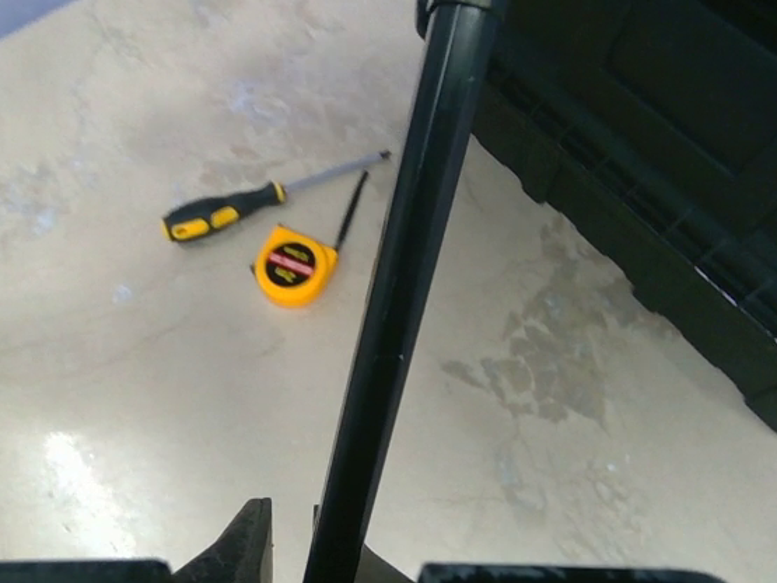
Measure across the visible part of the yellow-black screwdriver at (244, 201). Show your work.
True size: about 19.4 cm
Endpoints: (165, 231), (379, 151)
Apparent size = sqrt((379 - 165)^2 + (231 - 151)^2) = 228 px
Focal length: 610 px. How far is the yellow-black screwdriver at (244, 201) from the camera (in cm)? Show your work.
Distance = focal length * true size / apparent size = 610 * 19.4 / 228 = 51.9 cm
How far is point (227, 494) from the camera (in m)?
0.441
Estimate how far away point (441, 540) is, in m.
0.414
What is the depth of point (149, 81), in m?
0.578
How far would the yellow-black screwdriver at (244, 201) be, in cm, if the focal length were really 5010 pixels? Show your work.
Distance = focal length * true size / apparent size = 5010 * 19.4 / 228 = 426.3 cm
